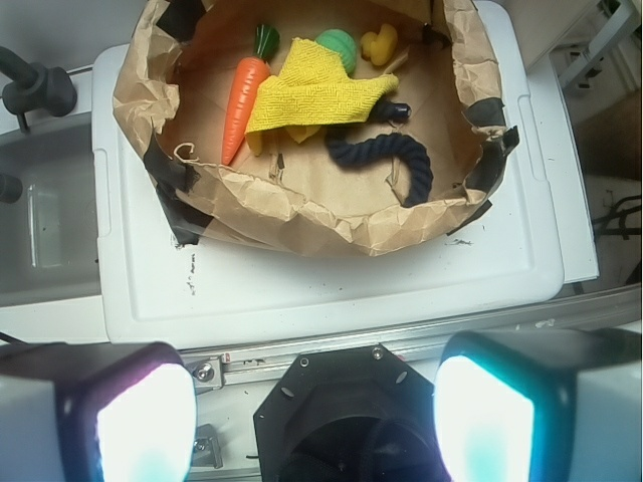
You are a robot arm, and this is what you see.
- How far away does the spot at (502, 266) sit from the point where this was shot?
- 30 cm from the camera.
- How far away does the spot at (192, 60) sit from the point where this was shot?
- 32 cm from the camera.
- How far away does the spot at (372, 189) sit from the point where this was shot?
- 30 cm from the camera.
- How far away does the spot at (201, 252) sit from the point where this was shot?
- 31 cm from the camera.
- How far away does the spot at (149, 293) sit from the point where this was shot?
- 30 cm from the camera.
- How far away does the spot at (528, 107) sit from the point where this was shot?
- 31 cm from the camera.
